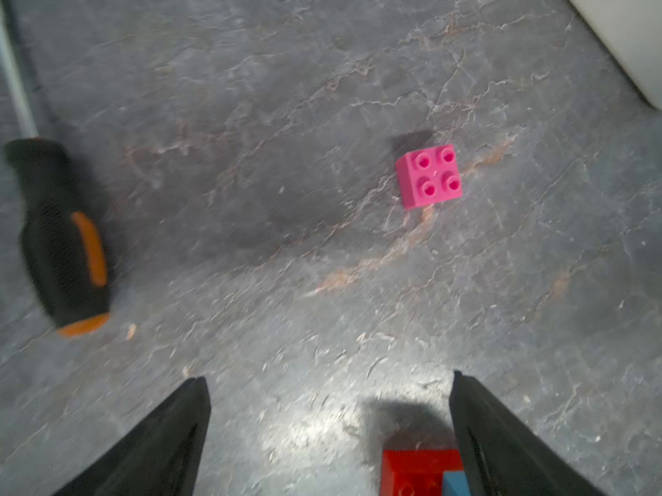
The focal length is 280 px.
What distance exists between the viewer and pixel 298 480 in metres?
0.136

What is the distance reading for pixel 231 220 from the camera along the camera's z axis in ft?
0.450

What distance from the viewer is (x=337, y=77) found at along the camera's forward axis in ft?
0.512

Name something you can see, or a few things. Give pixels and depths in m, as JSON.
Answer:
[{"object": "black-and-orange screwdriver", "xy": [61, 232], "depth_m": 0.108}, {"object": "pink brick", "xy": [429, 176], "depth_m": 0.150}]

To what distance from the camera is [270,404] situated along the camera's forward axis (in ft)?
0.444

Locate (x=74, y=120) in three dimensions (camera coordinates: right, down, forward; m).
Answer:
(-0.119, -0.055, 0.124)

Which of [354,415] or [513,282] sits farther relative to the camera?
[513,282]

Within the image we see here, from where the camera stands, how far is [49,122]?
0.121m

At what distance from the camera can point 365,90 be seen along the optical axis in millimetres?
160

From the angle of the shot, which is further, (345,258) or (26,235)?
(345,258)

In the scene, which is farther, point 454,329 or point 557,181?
point 557,181

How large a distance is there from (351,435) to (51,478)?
0.128 metres

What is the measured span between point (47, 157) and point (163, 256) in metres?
0.058

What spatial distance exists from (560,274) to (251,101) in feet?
0.698

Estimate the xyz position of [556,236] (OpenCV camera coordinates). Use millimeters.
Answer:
(147, -7, 184)

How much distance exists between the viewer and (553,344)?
177mm

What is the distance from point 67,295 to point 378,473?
0.161m

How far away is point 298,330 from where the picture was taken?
0.141 meters
